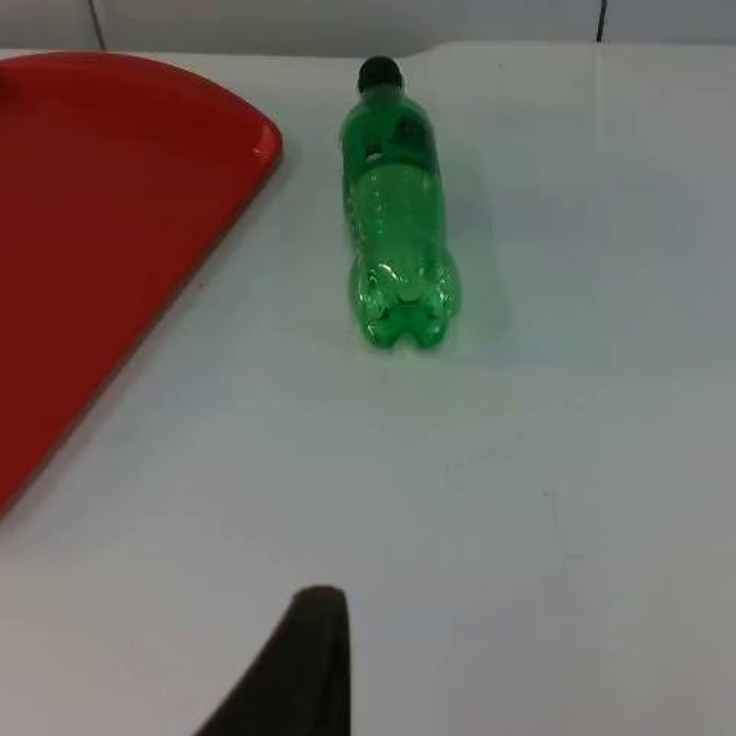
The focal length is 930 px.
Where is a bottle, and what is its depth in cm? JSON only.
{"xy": [407, 292], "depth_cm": 47.8}
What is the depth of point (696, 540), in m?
0.429
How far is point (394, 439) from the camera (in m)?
0.474
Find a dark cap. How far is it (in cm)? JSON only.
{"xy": [379, 69], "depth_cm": 62.3}
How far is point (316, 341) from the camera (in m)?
0.520
